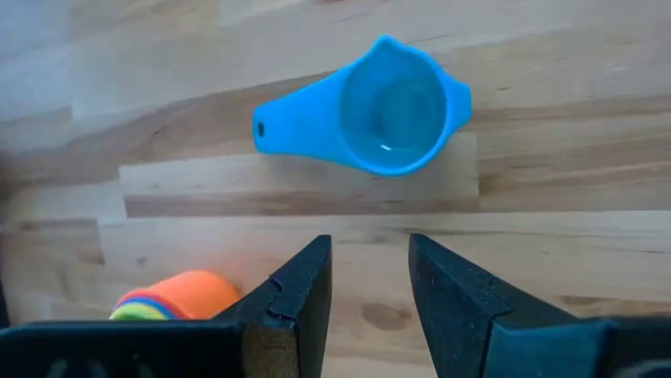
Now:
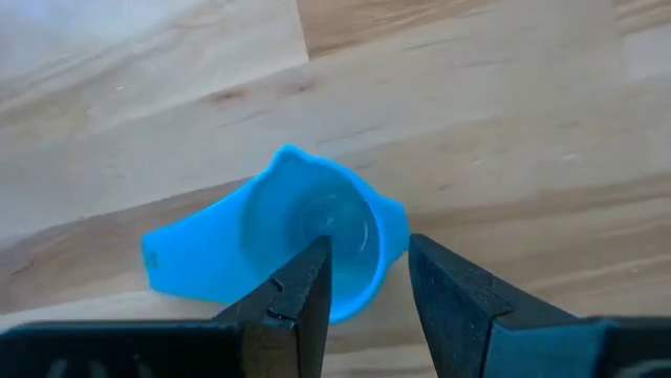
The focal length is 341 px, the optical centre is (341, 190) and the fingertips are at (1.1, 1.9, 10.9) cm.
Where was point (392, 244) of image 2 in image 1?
[455, 119]
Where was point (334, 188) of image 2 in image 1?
[416, 77]
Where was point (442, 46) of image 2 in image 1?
out of view
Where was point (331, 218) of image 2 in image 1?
[409, 104]
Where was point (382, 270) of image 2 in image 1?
[442, 140]
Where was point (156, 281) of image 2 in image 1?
[264, 145]
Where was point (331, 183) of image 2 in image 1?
[415, 72]
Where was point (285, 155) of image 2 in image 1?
[382, 44]
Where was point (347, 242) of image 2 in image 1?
[417, 125]
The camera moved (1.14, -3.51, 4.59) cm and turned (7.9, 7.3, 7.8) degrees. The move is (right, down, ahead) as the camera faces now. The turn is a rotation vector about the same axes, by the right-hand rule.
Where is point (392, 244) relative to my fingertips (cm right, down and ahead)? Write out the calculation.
In image 1: (455, 119)
Lens distortion: small
Without the rotation = (455, 119) rotated by (-7.9, -7.3, -7.8) degrees = (400, 157)
Disparity in y = 157 − 244 = -87 px
Pixels from centre = 157 − 190 = -33 px
Depth = (focal length × move down − pixels from centre × move ahead) ÷ disparity = (341 × (-3.51) − (-33) × 4.59) ÷ (-87) = (-1196.91 − (-151.47)) ÷ (-87) = -1045.44 ÷ (-87) = 12.0 cm
Right of the camera = (x − centre x) × depth ÷ focal length = (392 − 341) × 12.0 ÷ 341 = 1.8 cm
Down from the camera = (y − centre y) × depth ÷ focal length = (244 − 190) × 12.0 ÷ 341 = 1.9 cm
Offset = (right, down, depth) − fingertips = (1.8, 1.9, 12.0) − (1.1, 1.9, 10.9) = (0.7, 0.0, 1.1) cm
Between the fingers? maybe
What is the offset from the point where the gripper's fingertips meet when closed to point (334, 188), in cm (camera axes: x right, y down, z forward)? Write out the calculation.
In image 1: (416, 77)
Lens distortion: small
Without the rotation = (416, 77) rotated by (-7.9, -7.3, -7.8) degrees = (358, 123)
Disparity in y = 123 − 188 = -65 px
Pixels from centre = 123 − 190 = -67 px
Depth = (focal length × move down − pixels from centre × move ahead) ÷ disparity = (341 × (-3.51) − (-67) × 4.59) ÷ (-65) = (-1196.91 − (-307.53)) ÷ (-65) = -889.38 ÷ (-65) = 13.7 cm
Right of the camera = (x − centre x) × depth ÷ focal length = (334 − 341) × 13.7 ÷ 341 = -0.3 cm
Down from the camera = (y − centre y) × depth ÷ focal length = (188 − 190) × 13.7 ÷ 341 = -0.1 cm
Offset = (right, down, depth) − fingertips = (-0.3, -0.1, 13.7) − (1.1, 1.9, 10.9) = (-1.4, -2.0, 2.8) cm
Between the fingers? no
